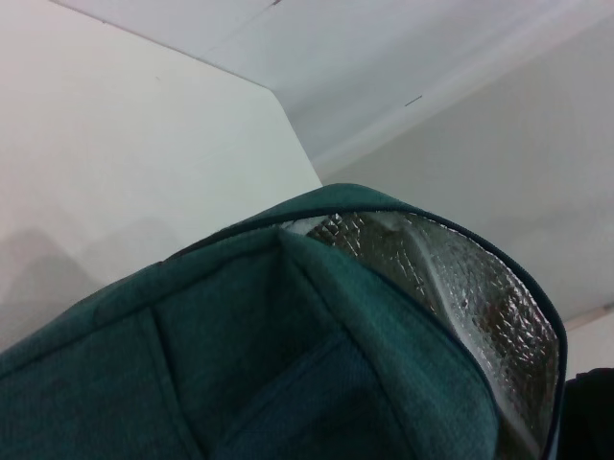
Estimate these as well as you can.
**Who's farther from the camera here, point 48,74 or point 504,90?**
Point 504,90

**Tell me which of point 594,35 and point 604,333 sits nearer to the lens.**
Point 594,35

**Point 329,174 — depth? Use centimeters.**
About 149 centimetres

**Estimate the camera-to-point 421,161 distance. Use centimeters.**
About 143 centimetres

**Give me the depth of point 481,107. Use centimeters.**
About 137 centimetres

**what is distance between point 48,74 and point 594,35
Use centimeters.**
About 122 centimetres

